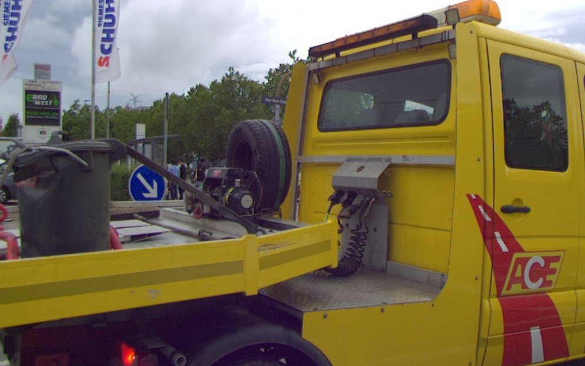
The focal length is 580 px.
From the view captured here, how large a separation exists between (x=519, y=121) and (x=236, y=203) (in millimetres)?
1736

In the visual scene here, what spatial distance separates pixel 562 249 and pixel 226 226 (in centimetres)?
206

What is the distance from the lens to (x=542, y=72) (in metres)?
3.59

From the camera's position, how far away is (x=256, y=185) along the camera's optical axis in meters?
3.36

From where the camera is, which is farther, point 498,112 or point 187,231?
point 498,112

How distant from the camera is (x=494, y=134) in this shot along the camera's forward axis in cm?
323

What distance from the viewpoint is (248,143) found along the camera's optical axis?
11.3 feet

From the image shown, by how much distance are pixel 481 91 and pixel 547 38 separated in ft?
2.70

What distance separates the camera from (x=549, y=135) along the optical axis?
3590 mm

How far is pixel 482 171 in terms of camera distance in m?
3.20

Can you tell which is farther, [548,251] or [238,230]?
[548,251]

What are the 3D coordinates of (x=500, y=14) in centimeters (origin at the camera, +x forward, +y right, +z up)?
(328, 118, 92)

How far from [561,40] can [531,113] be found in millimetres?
549

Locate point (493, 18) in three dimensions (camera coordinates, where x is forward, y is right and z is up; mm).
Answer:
(3462, 1201, 946)

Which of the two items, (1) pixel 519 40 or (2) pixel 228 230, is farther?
(1) pixel 519 40

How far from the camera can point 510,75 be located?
324cm

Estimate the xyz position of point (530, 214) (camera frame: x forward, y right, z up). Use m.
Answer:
(3.41, 1.39, -0.18)

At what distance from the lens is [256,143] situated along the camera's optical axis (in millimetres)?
3399

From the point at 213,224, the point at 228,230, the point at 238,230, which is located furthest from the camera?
the point at 213,224

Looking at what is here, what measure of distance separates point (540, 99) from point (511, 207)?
674 millimetres

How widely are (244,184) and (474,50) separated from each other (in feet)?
4.93

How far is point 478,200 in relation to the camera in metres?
3.18

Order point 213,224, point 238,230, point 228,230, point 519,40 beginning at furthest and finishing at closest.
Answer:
1. point 519,40
2. point 213,224
3. point 238,230
4. point 228,230
